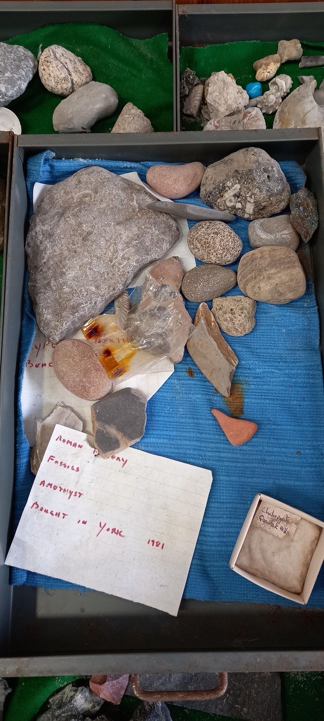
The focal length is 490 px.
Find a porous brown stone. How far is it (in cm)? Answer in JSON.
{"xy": [211, 351], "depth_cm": 33.9}
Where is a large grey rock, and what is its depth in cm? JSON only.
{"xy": [91, 247], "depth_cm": 34.3}
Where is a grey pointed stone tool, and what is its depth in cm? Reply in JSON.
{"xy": [191, 211], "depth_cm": 34.9}
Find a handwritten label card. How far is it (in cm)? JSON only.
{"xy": [112, 520], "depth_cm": 32.4}
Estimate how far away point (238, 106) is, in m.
0.406
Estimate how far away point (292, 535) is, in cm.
30.6
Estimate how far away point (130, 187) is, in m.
0.359
